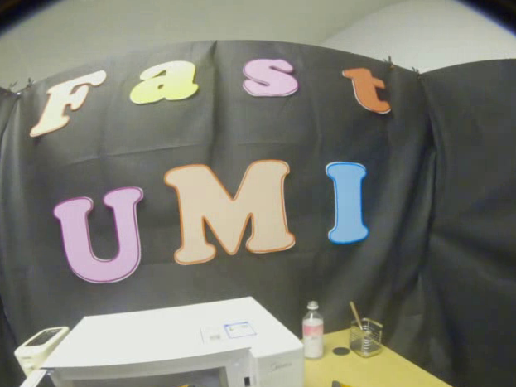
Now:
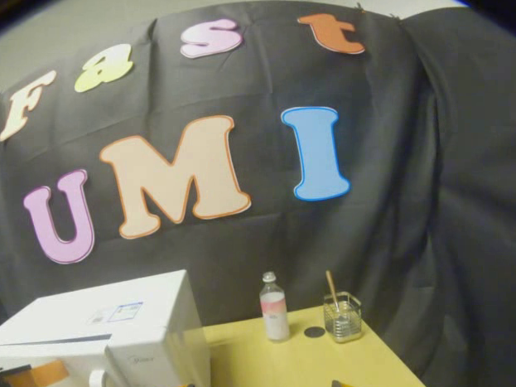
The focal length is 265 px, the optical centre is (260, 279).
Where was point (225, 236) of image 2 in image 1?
[268, 268]
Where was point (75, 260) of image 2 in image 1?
[112, 280]
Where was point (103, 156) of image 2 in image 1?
[168, 179]
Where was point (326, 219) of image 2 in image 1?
[348, 258]
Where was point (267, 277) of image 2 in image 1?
[311, 305]
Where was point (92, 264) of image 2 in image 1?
[126, 285]
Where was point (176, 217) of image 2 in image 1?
[231, 249]
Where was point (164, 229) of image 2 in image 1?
[217, 259]
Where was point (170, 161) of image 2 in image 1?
[232, 195]
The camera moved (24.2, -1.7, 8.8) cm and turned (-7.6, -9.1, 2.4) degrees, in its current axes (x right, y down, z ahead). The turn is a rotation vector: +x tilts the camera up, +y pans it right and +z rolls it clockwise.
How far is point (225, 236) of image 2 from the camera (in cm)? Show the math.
Same point in image 1: (268, 268)
Lens distortion: too large to triangulate
Estimated depth ~ 67.9 cm
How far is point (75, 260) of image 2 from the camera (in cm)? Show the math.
Same point in image 1: (112, 280)
Lens distortion: too large to triangulate
Estimated depth ~ 65.9 cm
